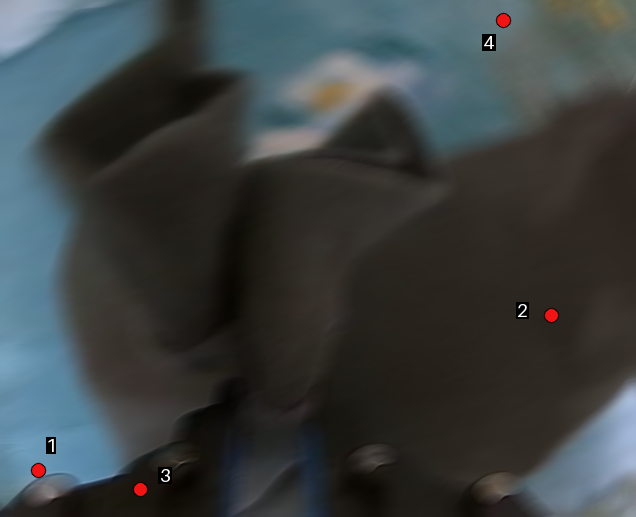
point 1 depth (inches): 10.3
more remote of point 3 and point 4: point 4
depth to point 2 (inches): 7.5
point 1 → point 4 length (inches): 21.2
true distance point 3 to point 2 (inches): 8.0
